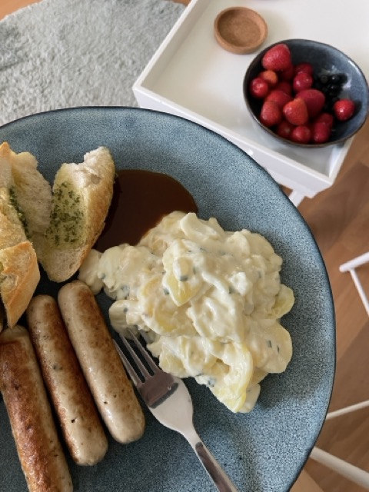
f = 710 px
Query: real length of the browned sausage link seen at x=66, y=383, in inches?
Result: About 4.1 inches
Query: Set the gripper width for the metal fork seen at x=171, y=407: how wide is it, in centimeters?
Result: About 2.4 centimeters
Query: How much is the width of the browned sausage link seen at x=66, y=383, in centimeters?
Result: About 2.2 centimeters
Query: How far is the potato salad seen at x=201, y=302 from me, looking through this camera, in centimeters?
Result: About 42.0 centimeters
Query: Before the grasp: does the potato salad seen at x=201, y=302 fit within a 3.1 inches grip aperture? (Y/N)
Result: N
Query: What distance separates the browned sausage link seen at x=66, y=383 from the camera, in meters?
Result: About 0.412 meters
